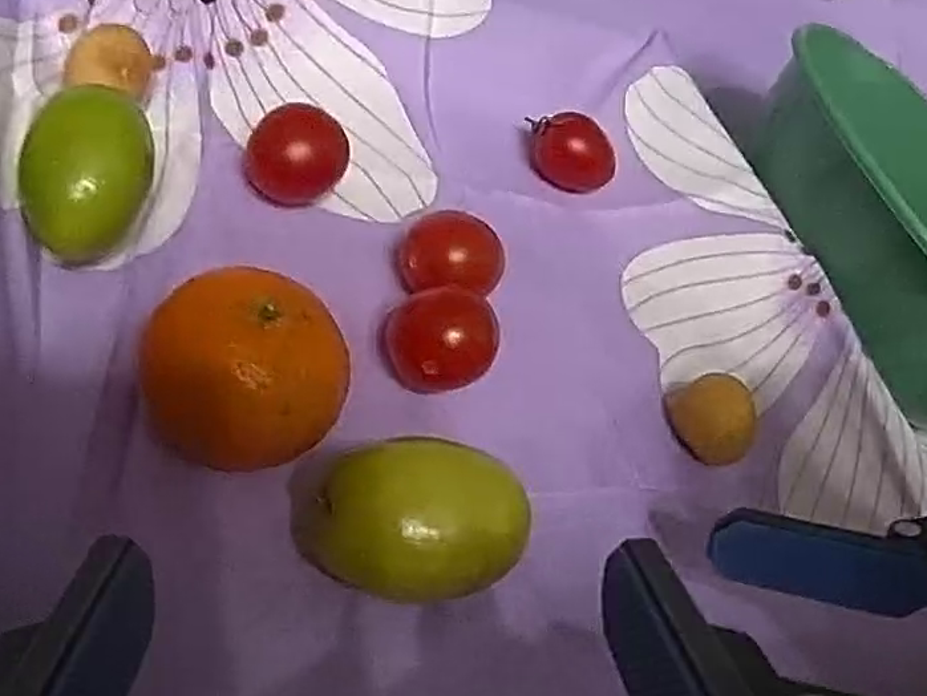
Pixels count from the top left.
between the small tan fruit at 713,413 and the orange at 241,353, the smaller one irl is the small tan fruit.
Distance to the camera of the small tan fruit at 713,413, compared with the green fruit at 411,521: farther.
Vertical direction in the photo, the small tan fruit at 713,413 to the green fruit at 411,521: down.
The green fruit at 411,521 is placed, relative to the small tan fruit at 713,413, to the left in this shot.
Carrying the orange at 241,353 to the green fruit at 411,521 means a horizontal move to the right in the frame.
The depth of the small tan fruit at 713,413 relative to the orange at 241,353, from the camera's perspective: farther.
